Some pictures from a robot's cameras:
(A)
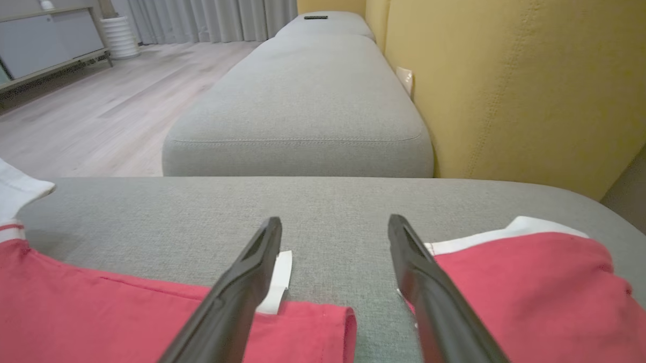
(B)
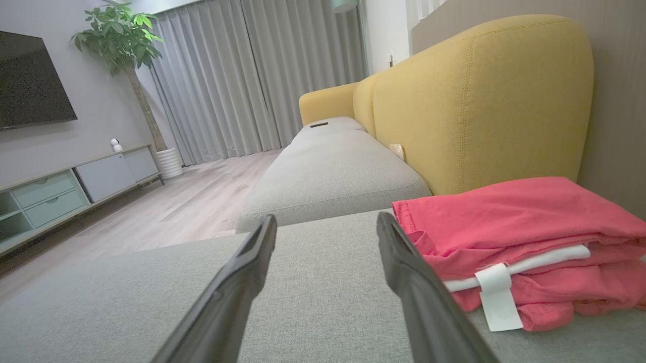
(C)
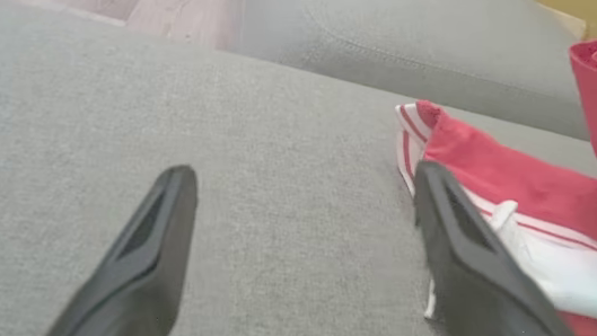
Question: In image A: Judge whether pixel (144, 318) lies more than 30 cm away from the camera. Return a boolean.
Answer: False

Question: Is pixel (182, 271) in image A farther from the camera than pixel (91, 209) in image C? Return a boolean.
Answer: False

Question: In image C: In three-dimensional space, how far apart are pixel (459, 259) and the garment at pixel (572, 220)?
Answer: About 25.5 cm.

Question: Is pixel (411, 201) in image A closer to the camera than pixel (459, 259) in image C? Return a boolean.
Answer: False

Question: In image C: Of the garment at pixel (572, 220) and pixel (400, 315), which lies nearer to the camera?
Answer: Pixel (400, 315).

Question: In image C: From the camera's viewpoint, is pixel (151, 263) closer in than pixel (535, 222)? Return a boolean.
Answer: True

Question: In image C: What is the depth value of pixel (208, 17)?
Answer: About 141.3 cm.

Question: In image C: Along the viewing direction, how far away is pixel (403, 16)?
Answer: About 70.8 cm.

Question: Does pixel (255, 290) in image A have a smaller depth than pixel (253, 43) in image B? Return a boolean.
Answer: True

